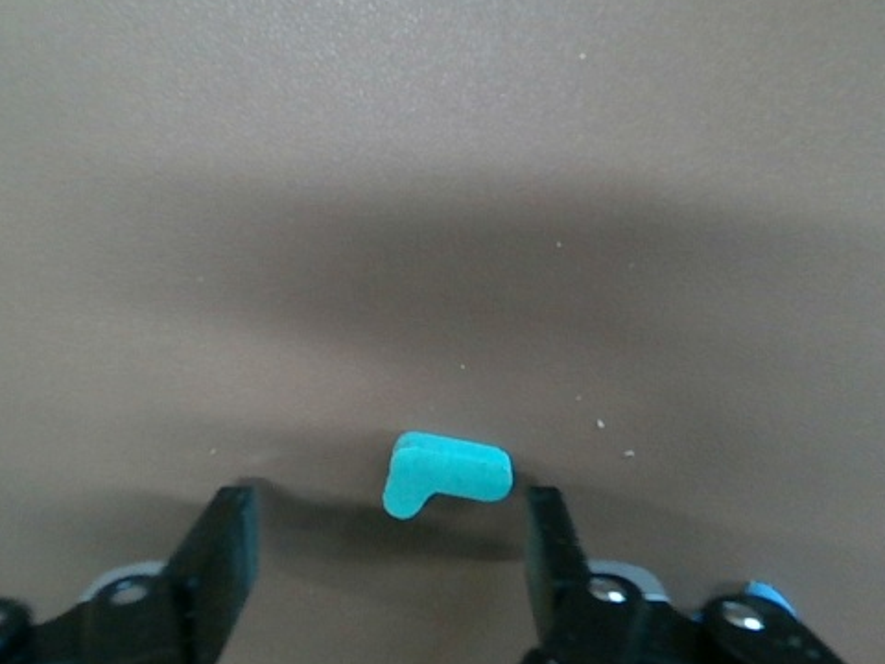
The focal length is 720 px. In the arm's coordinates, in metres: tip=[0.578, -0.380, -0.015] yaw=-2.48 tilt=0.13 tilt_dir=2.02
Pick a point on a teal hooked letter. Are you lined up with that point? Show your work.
Teal hooked letter: at (447, 473)
Spot straight below the gripper: (388, 519)
Gap right in the picture ~ 0.014 m
Gap up in the picture ~ 0.018 m
Picture right, in the arm's axes = (cos(yaw), sin(yaw)) = (cos(-2.48), sin(-2.48)) = (-0.789, -0.614)
Picture up, in the arm's axes = (-sin(yaw), cos(yaw)) = (0.614, -0.789)
Move = gap right * picture right + gap up * picture up = 0.014 * (-0.789, -0.614) + 0.018 * (0.614, -0.789) = (0.000, -0.023) m
New position = tip + move = (0.578, -0.380) + (0.000, -0.023) = (0.578, -0.403) m
Length of the move = sqrt(0.000**2 + (-0.023)**2) = 0.023 m
Lined up (within 0.02 m)? 0.023 >= 0.02, so no
